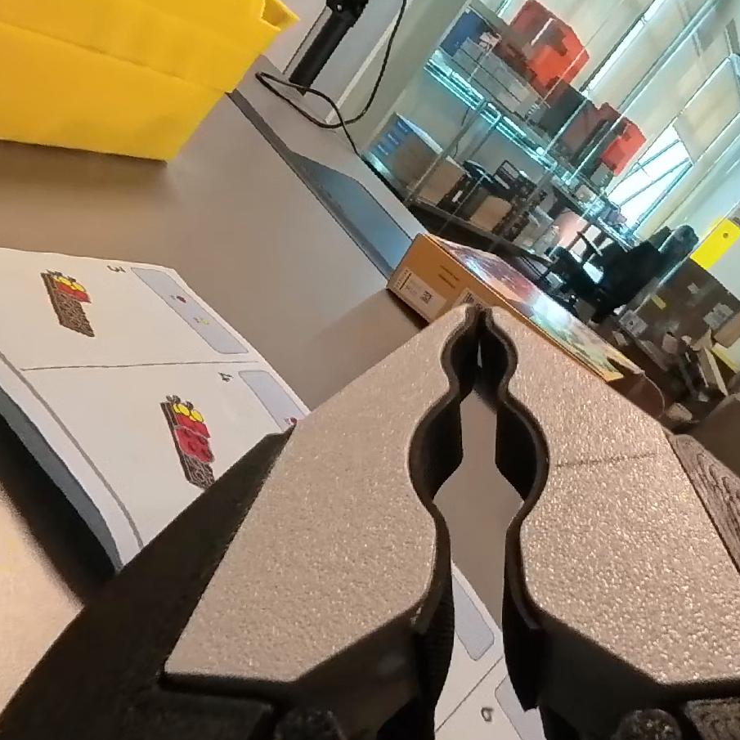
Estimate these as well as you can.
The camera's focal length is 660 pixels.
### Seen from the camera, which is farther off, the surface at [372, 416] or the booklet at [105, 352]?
booklet at [105, 352]

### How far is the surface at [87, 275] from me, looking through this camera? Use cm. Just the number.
25.4

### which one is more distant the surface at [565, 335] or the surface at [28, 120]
surface at [565, 335]

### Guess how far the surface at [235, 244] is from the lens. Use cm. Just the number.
35.7

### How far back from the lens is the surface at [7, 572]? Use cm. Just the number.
15.7

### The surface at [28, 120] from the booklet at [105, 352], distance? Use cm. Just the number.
12.7

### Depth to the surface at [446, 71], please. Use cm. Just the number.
362.6

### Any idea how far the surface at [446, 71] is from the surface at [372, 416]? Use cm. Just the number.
392.7

